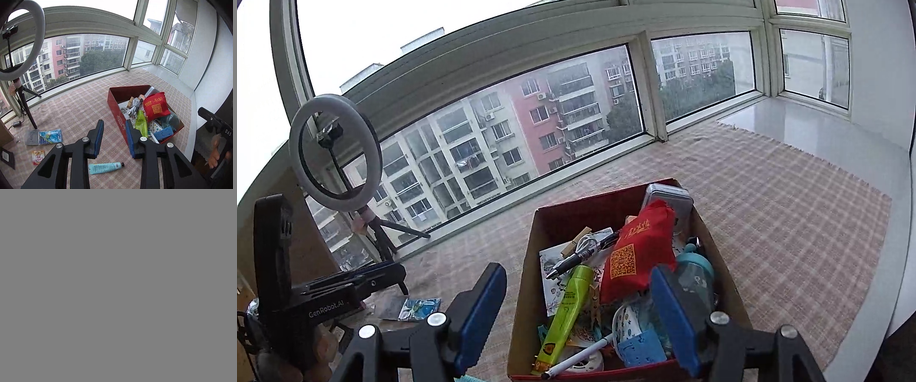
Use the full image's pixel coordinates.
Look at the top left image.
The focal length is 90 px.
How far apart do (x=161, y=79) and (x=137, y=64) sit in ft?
1.029

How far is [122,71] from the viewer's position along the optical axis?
2.493ft

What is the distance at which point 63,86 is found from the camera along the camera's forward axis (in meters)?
0.452

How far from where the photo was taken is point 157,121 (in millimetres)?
335

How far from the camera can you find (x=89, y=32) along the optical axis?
1.165ft

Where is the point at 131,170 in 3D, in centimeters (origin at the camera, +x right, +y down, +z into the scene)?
(5.4, 24.2, 23.0)

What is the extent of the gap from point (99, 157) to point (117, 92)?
293 millimetres

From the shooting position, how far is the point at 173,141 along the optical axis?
1.078ft

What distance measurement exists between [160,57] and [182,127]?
1.211 meters

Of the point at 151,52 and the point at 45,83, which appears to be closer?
the point at 45,83

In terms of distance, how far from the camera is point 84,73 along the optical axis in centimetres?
54.6

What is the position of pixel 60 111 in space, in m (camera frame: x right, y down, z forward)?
(-0.252, 0.059, 0.351)

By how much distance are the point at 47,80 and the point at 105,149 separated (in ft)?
1.463

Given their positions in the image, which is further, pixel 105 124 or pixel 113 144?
pixel 105 124

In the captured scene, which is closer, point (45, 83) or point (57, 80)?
point (45, 83)

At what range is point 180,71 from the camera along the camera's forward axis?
3.309ft

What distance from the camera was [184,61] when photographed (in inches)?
36.17
